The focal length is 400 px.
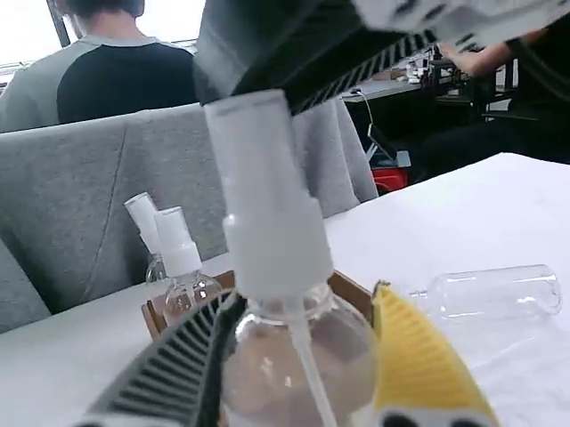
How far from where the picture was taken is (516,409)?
0.840 ft

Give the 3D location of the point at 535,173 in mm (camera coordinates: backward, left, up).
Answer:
(-595, -368, 60)

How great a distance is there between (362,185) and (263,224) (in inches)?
19.72

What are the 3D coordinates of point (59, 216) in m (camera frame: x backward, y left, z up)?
(-0.436, 0.245, -0.002)

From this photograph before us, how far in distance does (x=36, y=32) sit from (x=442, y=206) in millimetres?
2408

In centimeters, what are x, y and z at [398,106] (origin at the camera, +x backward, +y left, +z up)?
(-230.5, -64.1, 62.1)

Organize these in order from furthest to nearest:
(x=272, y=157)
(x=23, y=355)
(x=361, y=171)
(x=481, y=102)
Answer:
(x=481, y=102) → (x=361, y=171) → (x=23, y=355) → (x=272, y=157)

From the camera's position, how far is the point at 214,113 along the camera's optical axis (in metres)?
0.12

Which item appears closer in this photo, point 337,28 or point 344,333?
point 337,28

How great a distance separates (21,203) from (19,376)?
0.17m

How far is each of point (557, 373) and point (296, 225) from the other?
26.2 cm

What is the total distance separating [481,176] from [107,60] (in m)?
0.58

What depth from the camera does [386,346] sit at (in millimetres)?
127

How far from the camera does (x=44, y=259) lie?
450 mm

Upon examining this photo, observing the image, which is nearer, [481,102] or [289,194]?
[289,194]

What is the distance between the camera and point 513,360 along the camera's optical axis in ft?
0.96

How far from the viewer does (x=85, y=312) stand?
45.8 centimetres

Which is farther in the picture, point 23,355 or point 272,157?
point 23,355

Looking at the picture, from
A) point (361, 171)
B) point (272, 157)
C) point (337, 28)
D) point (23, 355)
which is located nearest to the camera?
point (337, 28)

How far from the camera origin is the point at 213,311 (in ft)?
0.46

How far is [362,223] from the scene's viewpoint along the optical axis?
1.772 feet

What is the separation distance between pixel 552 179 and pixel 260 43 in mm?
613

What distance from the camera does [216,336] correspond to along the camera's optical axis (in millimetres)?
130
